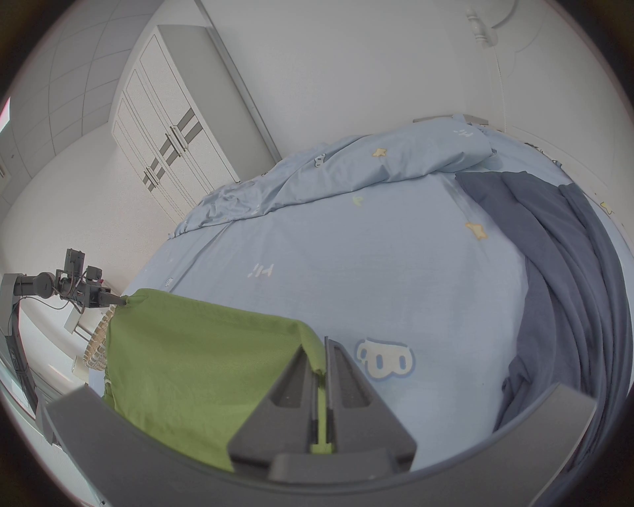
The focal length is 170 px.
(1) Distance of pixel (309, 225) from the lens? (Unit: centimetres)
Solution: About 33.5 centimetres.
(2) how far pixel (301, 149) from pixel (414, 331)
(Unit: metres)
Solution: Around 1.536 metres, point to point.
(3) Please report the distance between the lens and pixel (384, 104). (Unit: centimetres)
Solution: It's 89.0 centimetres away.
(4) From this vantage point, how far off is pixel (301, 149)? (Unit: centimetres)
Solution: I'd estimate 131.6 centimetres.
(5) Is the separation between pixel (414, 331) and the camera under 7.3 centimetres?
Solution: no
